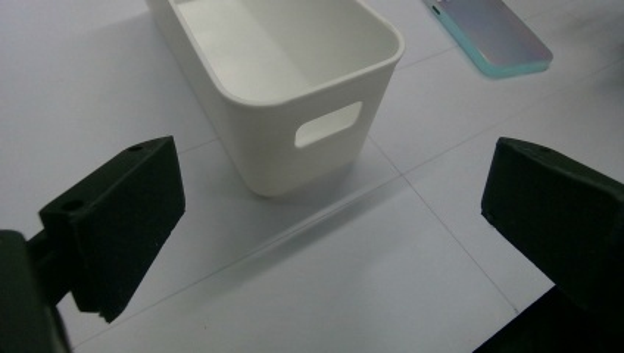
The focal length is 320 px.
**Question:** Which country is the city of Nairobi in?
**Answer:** Kenya

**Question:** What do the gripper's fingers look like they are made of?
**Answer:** Black plastic or rubber

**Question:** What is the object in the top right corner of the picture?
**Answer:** A phone or phone case

**Question:** Which of the two, point (205, 174) or the white plastic bin near (295, 75), is further from the camera?
**Answer:** the white plastic bin near (295, 75)

**Question:** What's the depth to point (355, 334) in cm?
**Answer:** 17.3 cm

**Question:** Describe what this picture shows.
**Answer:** A robot gripper's two dark fingers are open over a white surface, with an open container with a handle hole and a flat, rounded item with a teal edge nearby.

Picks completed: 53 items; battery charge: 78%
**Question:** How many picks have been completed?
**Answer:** 53 items have been picked.

